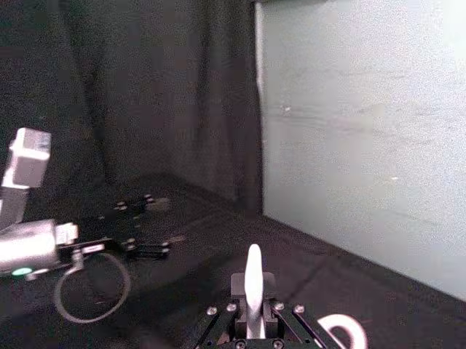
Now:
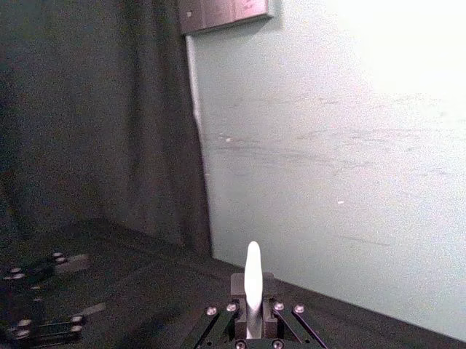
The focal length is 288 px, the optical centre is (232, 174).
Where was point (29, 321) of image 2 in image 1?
[134, 240]
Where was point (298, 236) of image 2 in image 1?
[346, 206]
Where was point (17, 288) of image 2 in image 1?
[124, 216]
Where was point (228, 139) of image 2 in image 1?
[287, 109]
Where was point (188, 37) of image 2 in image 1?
[258, 4]
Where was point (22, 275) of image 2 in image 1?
[126, 207]
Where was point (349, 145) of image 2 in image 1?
[411, 122]
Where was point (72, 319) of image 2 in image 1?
[162, 243]
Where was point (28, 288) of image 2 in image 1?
[130, 217]
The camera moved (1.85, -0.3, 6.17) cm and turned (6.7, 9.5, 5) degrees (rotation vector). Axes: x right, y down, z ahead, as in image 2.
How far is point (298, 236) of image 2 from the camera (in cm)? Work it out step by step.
Match in image 1: (346, 206)
Lens distortion: small
With the camera's turn undone = (346, 206) rotated by (-6.7, -9.5, -5) degrees = (299, 230)
Shift in y = 230 − 236 = -6 px, too small to triangulate
Estimated depth ≈ 77.7 cm
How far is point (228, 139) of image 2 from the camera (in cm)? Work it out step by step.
Match in image 1: (287, 109)
Lens distortion: small
With the camera's turn undone = (287, 109) rotated by (-6.7, -9.5, -5) degrees = (234, 142)
Shift in x = 234 − 228 = 6 px, too small to triangulate
Estimated depth ≈ 82.6 cm
